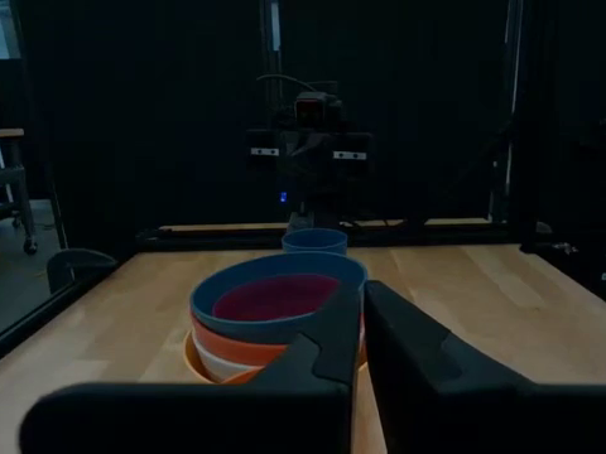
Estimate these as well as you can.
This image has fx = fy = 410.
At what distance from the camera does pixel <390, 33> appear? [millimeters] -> ~1047 mm
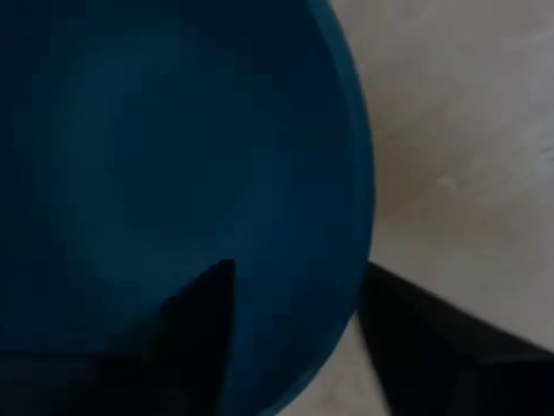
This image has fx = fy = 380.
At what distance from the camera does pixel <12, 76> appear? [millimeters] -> ~120 mm
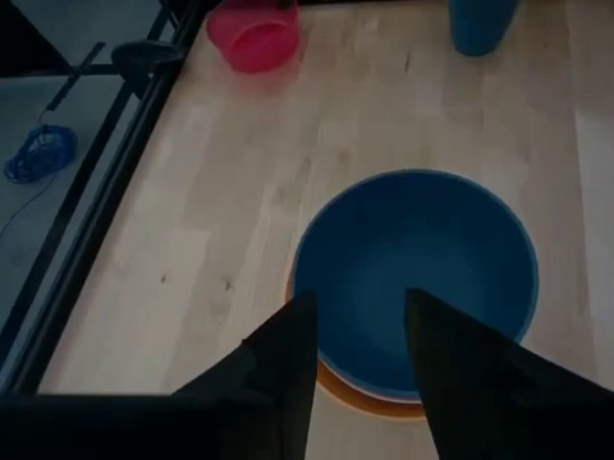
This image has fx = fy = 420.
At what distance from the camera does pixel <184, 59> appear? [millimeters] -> ~568 mm
